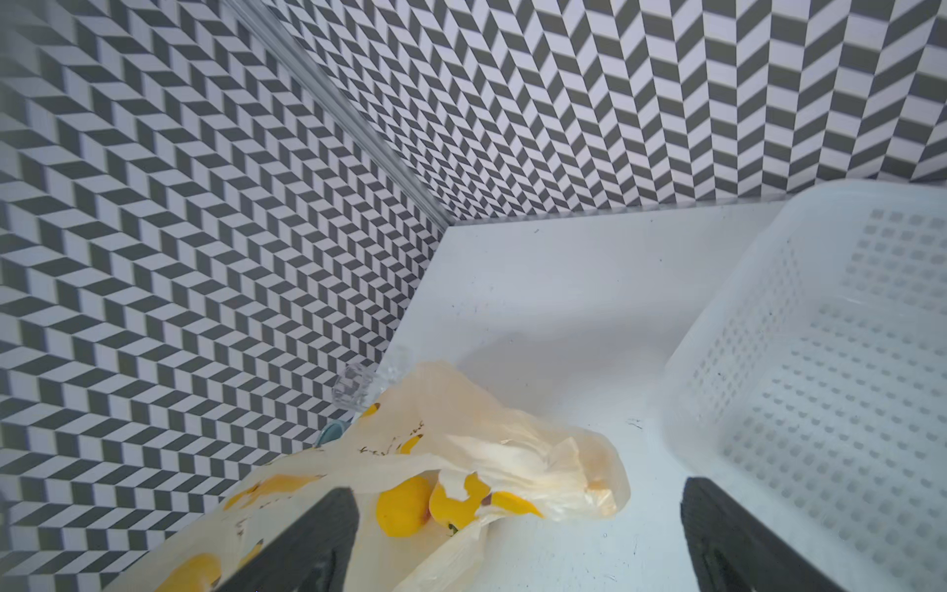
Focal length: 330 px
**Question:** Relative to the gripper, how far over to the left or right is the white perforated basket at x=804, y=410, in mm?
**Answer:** right by 278 mm

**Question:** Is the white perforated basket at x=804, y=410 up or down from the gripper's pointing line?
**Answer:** down

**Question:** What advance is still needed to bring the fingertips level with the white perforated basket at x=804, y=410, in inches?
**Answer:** about 6.6 in

